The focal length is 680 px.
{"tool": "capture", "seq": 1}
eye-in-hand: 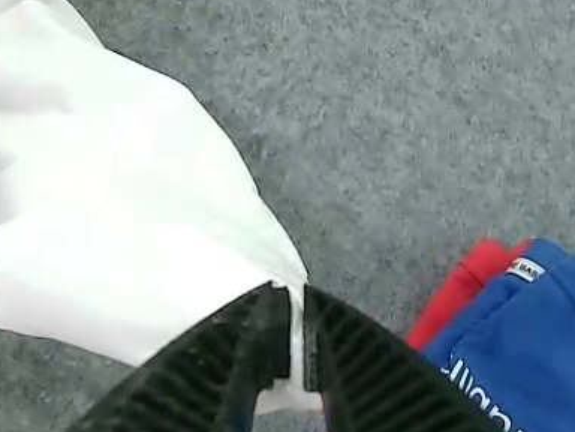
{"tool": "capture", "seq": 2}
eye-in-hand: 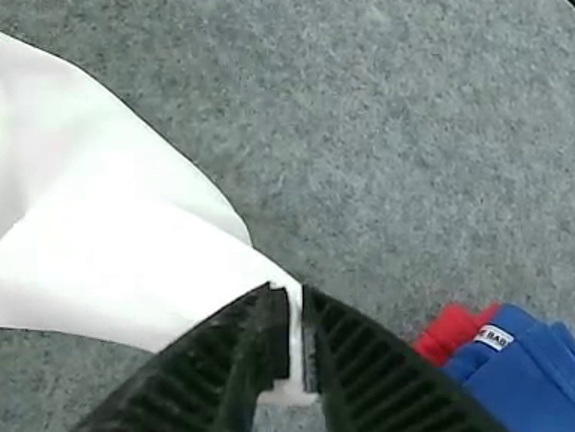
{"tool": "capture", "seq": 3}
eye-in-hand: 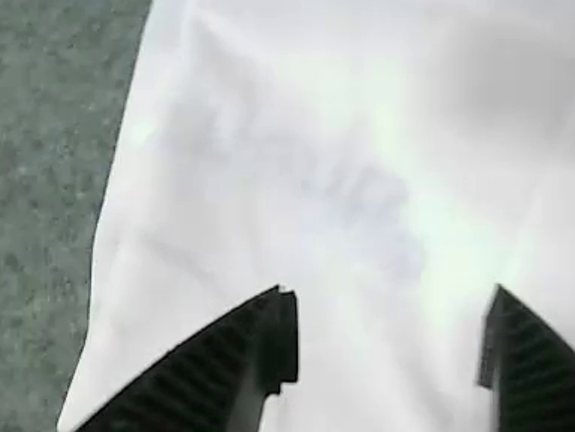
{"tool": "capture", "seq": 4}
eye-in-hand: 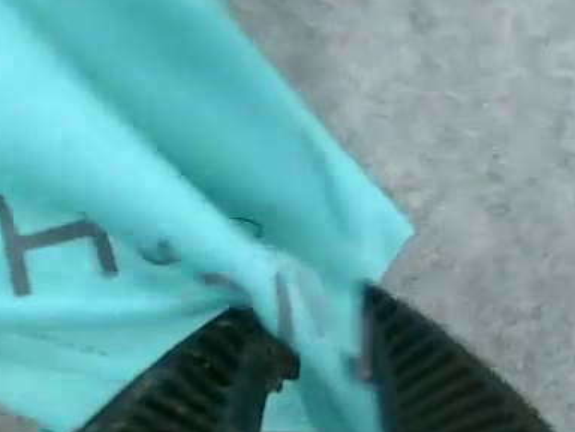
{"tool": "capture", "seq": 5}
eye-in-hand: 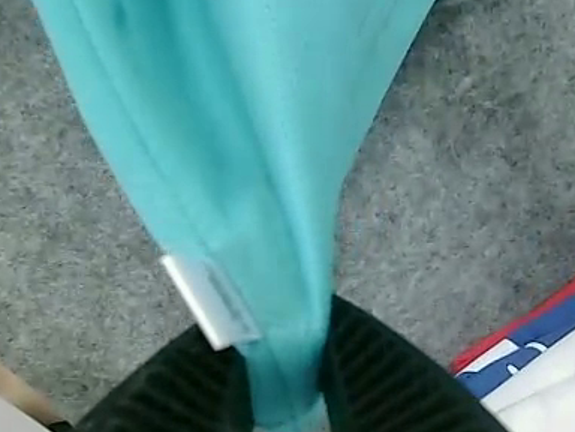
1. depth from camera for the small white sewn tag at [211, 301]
12 centimetres.
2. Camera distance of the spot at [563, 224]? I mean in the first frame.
41 centimetres.
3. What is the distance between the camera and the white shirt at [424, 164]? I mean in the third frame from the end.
19 centimetres.
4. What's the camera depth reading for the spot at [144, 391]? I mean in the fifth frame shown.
10 centimetres.
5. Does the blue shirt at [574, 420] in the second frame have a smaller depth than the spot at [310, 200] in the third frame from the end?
No.
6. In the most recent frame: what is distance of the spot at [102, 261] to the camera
26 centimetres.
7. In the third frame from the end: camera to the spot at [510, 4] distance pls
18 centimetres.
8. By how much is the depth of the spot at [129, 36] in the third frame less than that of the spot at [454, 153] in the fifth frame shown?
5 centimetres.
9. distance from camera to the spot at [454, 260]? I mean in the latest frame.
26 centimetres.
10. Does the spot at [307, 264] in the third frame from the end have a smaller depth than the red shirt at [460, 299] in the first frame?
Yes.
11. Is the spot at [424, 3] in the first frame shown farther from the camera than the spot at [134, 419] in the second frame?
Yes.
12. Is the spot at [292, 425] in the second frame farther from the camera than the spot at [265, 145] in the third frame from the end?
Yes.
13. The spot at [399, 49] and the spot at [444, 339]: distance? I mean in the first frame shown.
16 centimetres.
